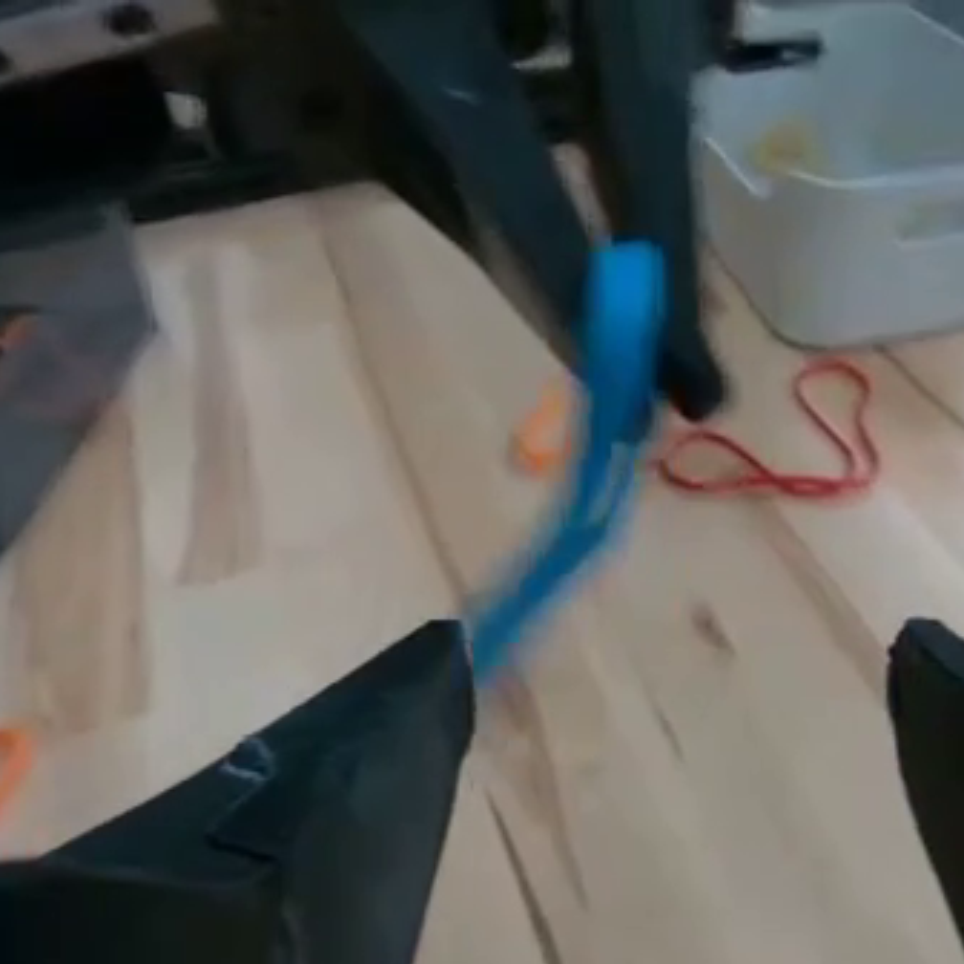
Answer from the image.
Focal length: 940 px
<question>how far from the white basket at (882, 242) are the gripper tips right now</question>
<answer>30.6 cm.</answer>
